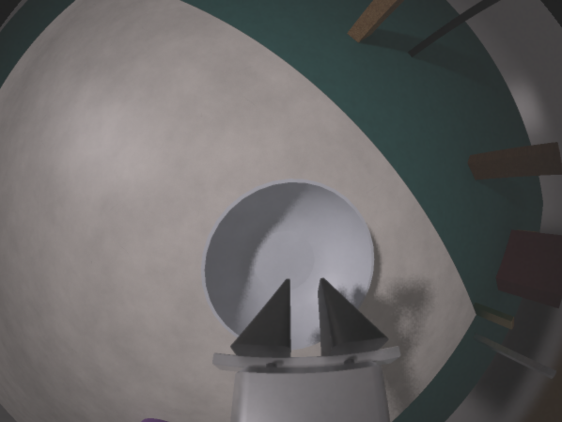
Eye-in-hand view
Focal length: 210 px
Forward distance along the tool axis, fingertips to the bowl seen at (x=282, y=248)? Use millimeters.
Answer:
Around 82 mm
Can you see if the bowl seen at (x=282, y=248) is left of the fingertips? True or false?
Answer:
True
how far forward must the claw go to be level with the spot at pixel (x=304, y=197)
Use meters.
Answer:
Around 0.096 m
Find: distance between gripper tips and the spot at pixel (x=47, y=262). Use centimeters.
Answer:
Around 32.7 cm
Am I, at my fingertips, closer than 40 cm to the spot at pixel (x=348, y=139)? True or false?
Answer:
True
